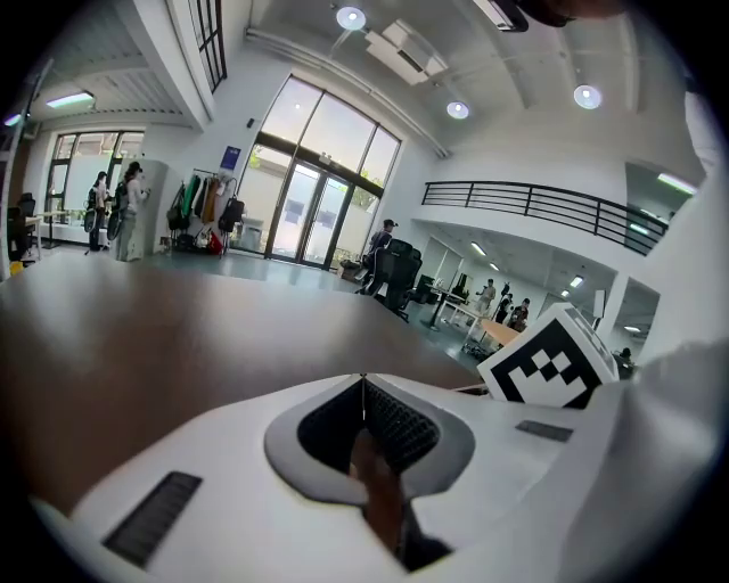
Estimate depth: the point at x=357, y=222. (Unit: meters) Around 4.55 meters.
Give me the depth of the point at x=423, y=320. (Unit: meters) Approximately 3.49 meters.
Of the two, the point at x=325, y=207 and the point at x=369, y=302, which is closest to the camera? The point at x=369, y=302 is closest.
